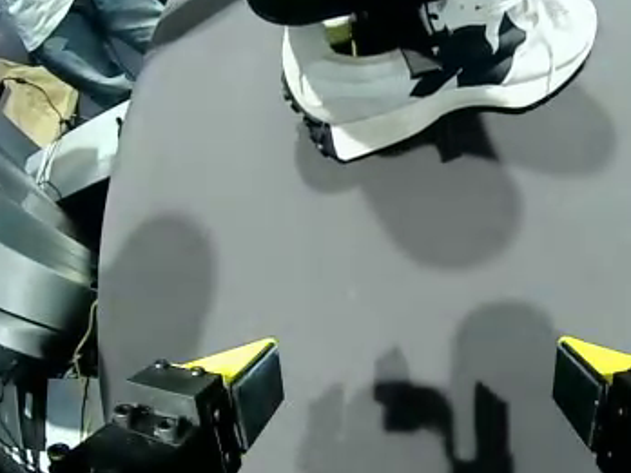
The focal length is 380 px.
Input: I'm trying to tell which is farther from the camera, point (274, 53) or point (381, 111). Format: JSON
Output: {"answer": "point (274, 53)"}
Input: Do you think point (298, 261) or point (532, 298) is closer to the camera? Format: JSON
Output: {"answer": "point (532, 298)"}
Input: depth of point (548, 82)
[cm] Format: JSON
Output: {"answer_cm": 25.3}
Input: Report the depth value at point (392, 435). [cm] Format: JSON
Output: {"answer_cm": 22.3}
